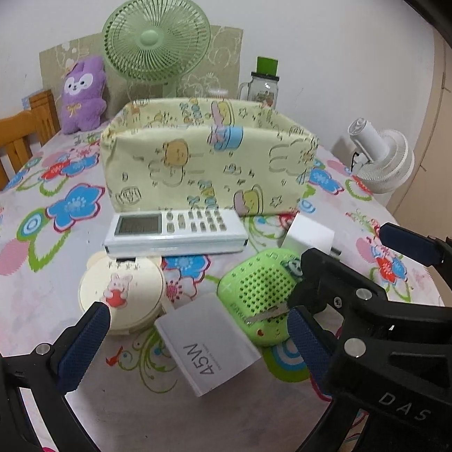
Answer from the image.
Prompt: Suppose a toss meant for the purple plush hit the white remote instead. Did it go wide to the right or left of the target, as seen by the camera?
Response: right

Prompt: Turn the image upside down: which of the white remote or the purple plush would now appear higher?
Response: the white remote

Prompt: Scanning the image from left to right, is the purple plush passed before the white remote?
Response: yes

